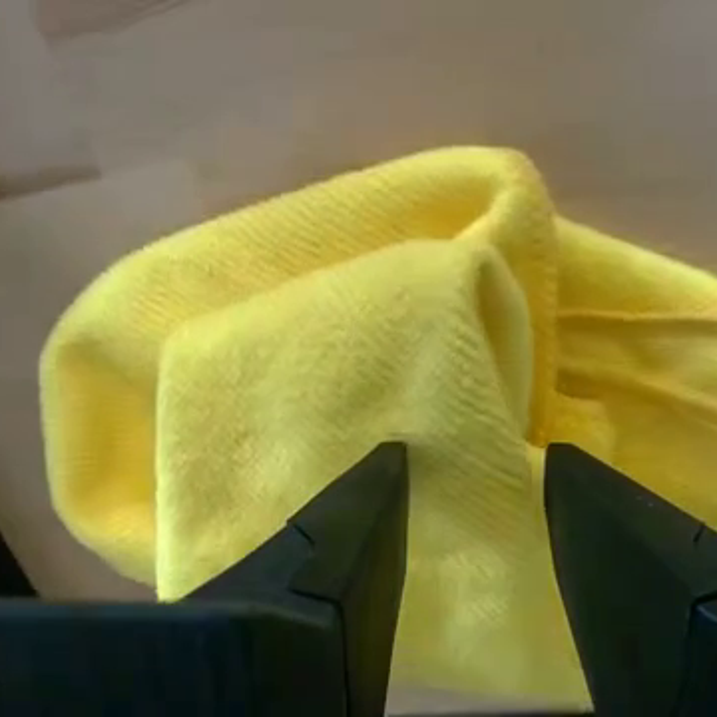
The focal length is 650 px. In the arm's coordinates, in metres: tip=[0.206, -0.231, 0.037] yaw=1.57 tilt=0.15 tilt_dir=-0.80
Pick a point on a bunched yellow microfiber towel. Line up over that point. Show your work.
Bunched yellow microfiber towel: pixel (443, 337)
Where the gripper would land: (485, 476)
Offset right in the image ~ -0.008 m
Offset up in the image ~ 0.024 m
Image right, in the arm's axes = (cos(yaw), sin(yaw)) = (cos(1.57), sin(1.57)) = (0.001, 1.000)
Image up, in the arm's axes = (-sin(yaw), cos(yaw)) = (-1.000, 0.001)
Move = offset right * image right + offset up * image up = -0.008 * (0.001, 1.000) + 0.024 * (-1.000, 0.001) = (-0.024, -0.008) m
New position = tip + move = (0.206, -0.231) + (-0.024, -0.008) = (0.182, -0.239) m
Distance to move = sqrt((-0.024)**2 + (-0.008)**2) = 0.025 m
Already lined up (within 0.02 m)? 0.025 >= 0.02, so no
